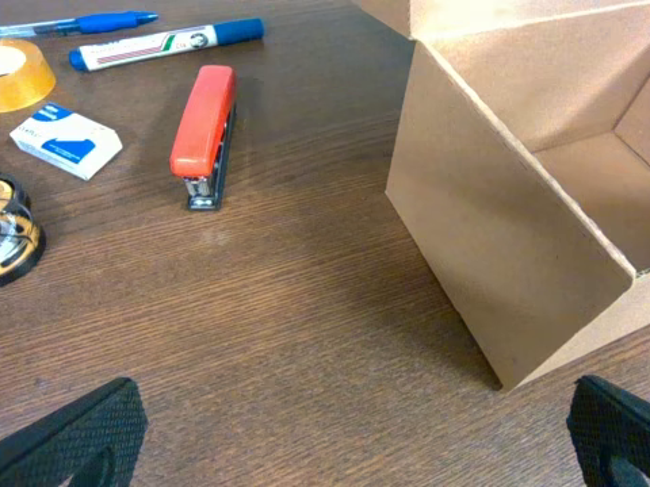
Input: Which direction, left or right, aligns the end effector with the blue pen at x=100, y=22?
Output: Left.
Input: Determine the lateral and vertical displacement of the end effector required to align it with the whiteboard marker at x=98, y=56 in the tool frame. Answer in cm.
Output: 18.2 centimeters to the left / 5.7 centimeters up.
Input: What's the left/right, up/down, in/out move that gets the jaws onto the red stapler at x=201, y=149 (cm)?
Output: 8.1 centimeters to the left / 1.8 centimeters up / 14.8 centimeters forward.
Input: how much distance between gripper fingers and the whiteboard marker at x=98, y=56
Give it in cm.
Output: 32.0 centimeters.
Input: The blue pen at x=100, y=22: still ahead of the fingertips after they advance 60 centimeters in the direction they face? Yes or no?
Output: No.
